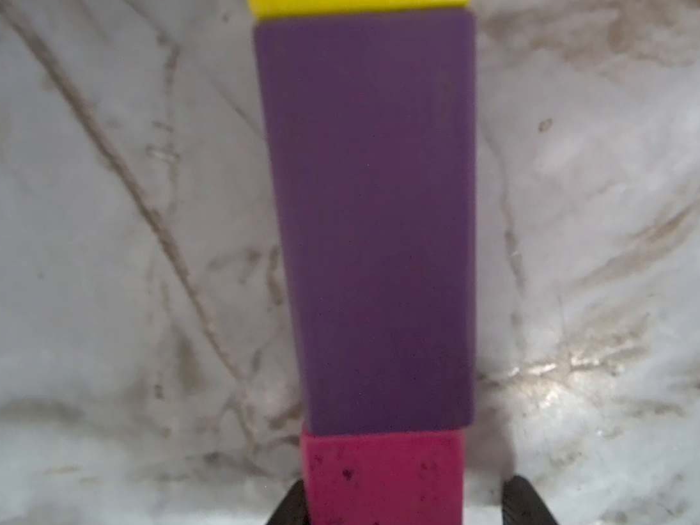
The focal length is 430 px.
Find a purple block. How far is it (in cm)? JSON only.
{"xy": [367, 82], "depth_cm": 5.7}
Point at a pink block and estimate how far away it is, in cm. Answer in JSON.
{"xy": [384, 484], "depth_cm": 7.6}
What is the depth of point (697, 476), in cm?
9.8
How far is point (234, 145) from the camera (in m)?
0.07
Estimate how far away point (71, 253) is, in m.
0.08
